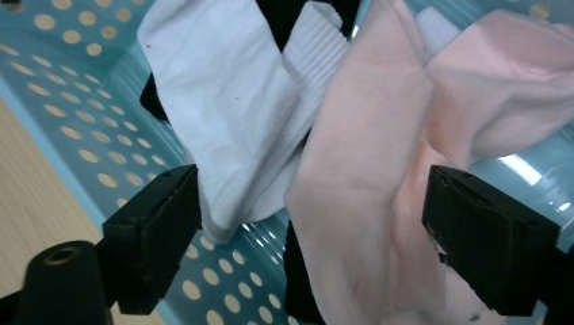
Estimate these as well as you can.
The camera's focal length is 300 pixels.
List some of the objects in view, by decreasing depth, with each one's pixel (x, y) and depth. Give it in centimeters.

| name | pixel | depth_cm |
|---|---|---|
| blue plastic basket | [73, 73] | 17.6 |
| white sock | [436, 30] | 16.0 |
| white sock | [240, 110] | 15.3 |
| pink sock | [355, 198] | 12.6 |

